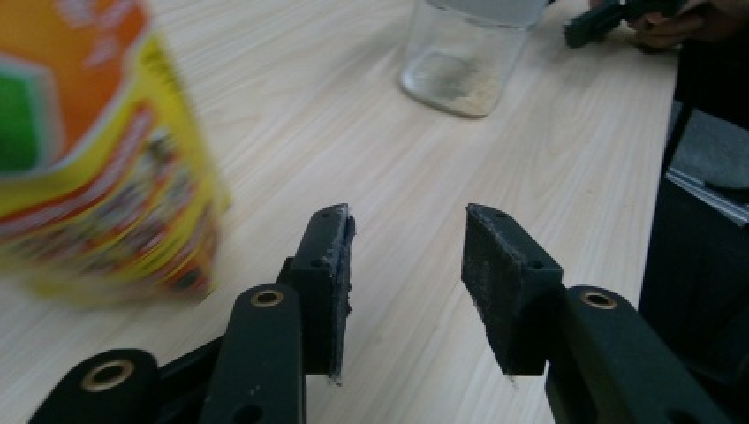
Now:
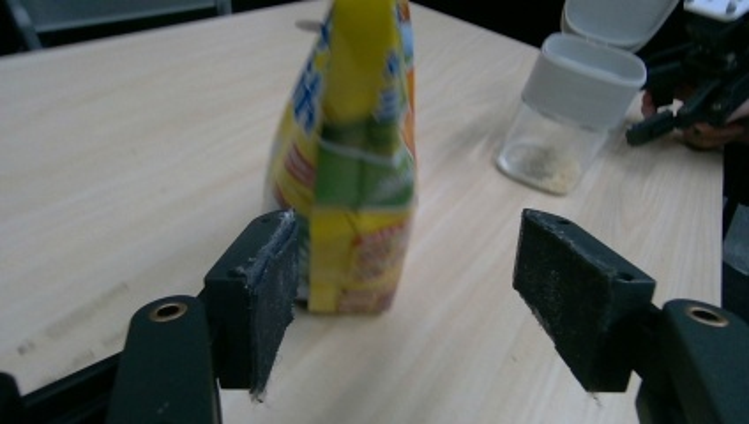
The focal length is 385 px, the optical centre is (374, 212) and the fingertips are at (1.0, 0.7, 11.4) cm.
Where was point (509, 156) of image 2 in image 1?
[417, 72]
